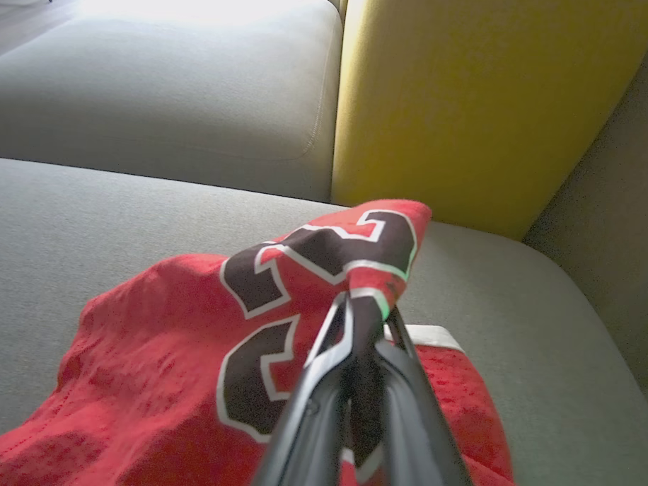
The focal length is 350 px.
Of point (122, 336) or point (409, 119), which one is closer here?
point (122, 336)

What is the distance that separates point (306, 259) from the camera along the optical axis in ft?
0.439

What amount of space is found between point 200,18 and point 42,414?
95.4 cm

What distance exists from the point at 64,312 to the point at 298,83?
0.610 meters

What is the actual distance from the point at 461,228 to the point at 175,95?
477 millimetres

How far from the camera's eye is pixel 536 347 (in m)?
0.315

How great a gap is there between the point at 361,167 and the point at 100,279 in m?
0.312

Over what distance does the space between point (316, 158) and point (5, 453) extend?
481mm

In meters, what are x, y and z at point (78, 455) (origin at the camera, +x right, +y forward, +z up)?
(-0.112, 0.167, -0.098)

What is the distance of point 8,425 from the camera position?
19.6 cm

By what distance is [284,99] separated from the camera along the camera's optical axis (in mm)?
651

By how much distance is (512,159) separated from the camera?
0.418 meters

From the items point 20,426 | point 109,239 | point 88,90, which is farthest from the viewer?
point 88,90

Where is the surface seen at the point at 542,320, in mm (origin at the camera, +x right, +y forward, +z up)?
(223, 342, -80)

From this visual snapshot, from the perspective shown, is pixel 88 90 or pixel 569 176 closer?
pixel 569 176

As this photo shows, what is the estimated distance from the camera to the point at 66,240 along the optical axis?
0.980ft

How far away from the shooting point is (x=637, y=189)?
329mm

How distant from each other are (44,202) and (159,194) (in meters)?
0.094

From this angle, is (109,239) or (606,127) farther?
(606,127)

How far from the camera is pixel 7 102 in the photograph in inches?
19.67

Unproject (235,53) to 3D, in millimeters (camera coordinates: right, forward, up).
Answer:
(-183, 747, 393)

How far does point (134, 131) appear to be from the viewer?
0.514 m

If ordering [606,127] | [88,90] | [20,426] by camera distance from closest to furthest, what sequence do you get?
[20,426] → [606,127] → [88,90]
